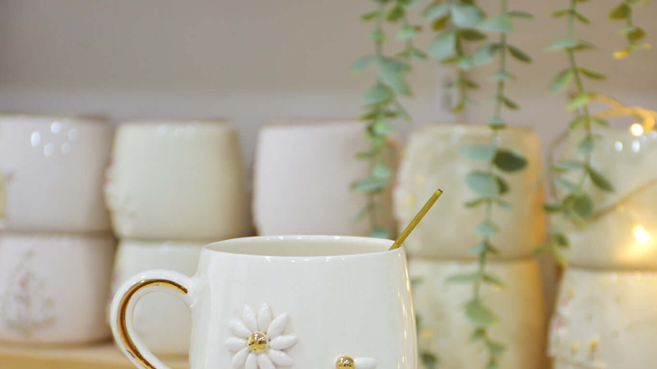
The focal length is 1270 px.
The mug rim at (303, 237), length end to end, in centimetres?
It's 8.6 centimetres long.
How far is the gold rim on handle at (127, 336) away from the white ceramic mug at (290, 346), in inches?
roughly 3.1 inches
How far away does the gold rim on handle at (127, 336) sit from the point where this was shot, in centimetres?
Close to 52.3 centimetres.
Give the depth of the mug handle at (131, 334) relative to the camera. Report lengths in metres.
I'd estimate 0.523 metres.
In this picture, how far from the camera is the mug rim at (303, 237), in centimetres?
Roughly 54.9 centimetres from the viewpoint.
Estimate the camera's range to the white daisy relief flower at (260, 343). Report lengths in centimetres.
Its depth is about 48.8 centimetres.
